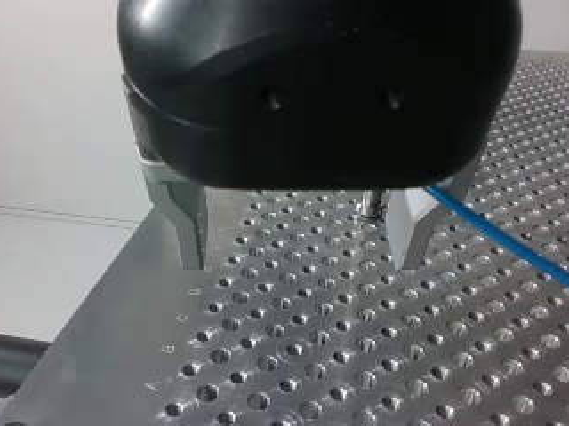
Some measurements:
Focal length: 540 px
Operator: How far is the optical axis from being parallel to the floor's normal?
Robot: 60°
